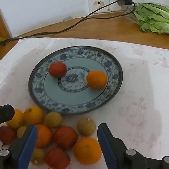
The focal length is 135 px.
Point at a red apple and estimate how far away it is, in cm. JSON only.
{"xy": [57, 68], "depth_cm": 24.2}
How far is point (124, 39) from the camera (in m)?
0.327
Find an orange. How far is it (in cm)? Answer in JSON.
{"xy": [96, 79], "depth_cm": 21.0}
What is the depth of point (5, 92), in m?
0.272
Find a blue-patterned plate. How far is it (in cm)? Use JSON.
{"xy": [44, 100], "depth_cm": 22.8}
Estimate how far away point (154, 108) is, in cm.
18.5
